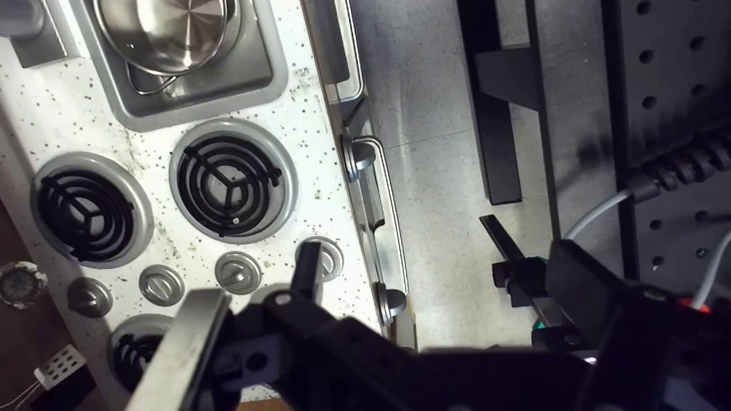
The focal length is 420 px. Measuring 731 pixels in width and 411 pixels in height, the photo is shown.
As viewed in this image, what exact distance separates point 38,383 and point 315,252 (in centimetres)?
52.5

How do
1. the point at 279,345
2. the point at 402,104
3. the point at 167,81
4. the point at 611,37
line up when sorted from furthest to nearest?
1. the point at 402,104
2. the point at 167,81
3. the point at 611,37
4. the point at 279,345

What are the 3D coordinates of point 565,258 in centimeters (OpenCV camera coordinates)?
(7.0, 1.8, 14.8)

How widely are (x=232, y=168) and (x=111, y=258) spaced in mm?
181

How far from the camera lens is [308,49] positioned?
0.38 meters

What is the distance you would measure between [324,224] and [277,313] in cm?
33.7

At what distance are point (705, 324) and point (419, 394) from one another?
0.09 metres

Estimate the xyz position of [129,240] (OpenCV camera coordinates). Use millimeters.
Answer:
(-255, 36, 451)

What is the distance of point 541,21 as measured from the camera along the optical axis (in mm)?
243

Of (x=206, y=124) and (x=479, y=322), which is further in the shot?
(x=479, y=322)

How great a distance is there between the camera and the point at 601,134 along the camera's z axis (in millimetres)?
258

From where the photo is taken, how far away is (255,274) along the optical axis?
0.47 metres

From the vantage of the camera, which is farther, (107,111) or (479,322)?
(479,322)

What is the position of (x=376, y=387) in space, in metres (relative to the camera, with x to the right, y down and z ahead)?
(0.002, 0.033, 0.076)

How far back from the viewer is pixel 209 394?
8.5 cm

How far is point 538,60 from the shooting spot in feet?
0.83

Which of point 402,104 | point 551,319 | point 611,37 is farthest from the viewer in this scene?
point 402,104

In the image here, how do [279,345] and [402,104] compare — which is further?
[402,104]

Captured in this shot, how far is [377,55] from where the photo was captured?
91.8 centimetres

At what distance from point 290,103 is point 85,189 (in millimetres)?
231

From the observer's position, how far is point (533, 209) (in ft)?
3.30

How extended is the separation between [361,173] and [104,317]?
357mm

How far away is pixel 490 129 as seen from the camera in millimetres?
933
